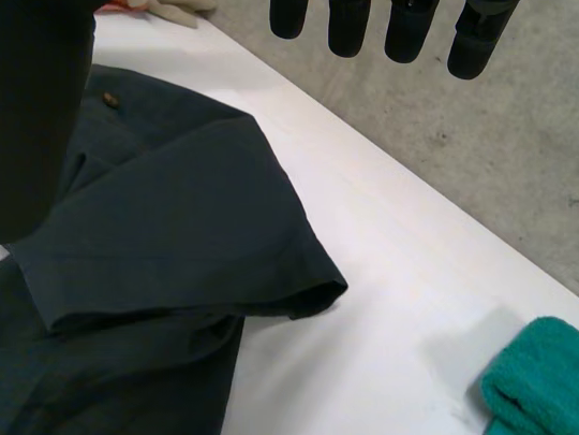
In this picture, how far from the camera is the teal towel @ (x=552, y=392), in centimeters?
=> 35.3 centimeters
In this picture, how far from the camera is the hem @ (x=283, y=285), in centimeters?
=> 34.9 centimeters
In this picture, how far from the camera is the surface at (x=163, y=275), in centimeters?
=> 29.8 centimeters
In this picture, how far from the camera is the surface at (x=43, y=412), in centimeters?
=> 21.8 centimeters
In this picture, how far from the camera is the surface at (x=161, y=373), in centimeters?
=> 26.0 centimeters
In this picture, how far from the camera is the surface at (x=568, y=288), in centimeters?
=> 65.3 centimeters
